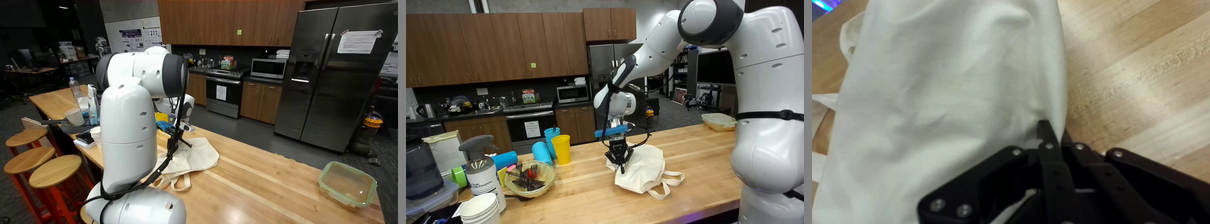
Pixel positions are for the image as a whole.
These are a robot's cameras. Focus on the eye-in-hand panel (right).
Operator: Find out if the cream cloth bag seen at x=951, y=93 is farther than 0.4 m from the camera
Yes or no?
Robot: no
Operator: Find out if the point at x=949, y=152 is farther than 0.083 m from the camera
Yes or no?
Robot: yes
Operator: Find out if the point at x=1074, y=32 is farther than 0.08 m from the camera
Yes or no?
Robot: yes
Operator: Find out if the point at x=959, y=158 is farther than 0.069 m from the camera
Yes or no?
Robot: yes
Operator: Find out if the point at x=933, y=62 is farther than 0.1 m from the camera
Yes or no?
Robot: yes
